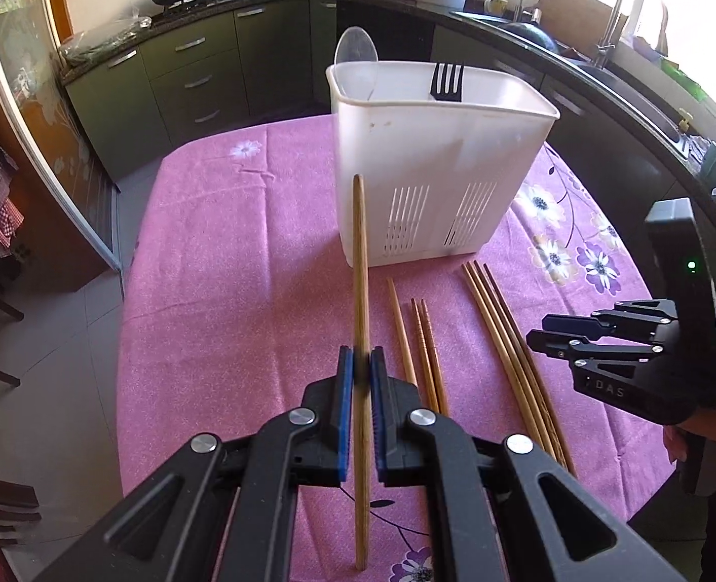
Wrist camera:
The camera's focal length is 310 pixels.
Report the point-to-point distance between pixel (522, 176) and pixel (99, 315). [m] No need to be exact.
about 1.45 m
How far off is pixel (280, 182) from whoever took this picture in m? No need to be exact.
about 0.32 m
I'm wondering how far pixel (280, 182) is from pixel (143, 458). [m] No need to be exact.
about 0.30 m
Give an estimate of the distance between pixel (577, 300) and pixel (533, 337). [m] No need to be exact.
about 0.10 m
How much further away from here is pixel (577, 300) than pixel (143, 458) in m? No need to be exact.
about 0.08 m
